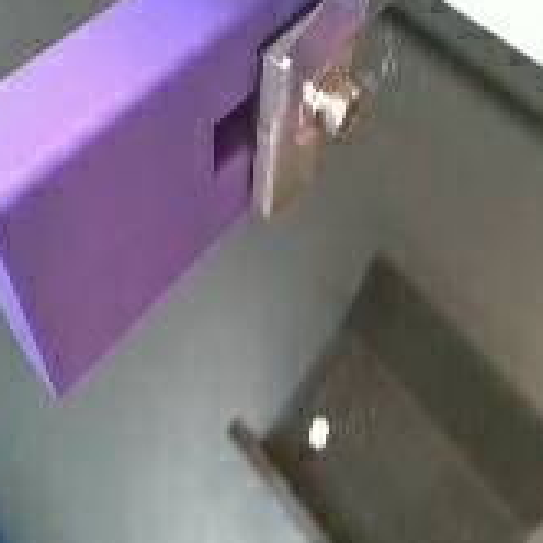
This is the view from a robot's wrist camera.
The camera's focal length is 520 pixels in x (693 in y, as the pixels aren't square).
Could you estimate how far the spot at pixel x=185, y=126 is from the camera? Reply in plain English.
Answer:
Maybe 0.116m.
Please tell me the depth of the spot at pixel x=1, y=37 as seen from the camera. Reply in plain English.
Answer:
Around 0.357m.
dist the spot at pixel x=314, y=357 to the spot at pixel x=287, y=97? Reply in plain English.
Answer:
Roughly 0.201m.
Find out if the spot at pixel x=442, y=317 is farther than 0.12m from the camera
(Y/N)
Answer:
Y
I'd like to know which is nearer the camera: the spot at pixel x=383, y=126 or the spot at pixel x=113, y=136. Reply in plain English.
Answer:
The spot at pixel x=113, y=136, I think.
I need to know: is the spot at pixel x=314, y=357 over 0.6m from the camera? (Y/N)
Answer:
N
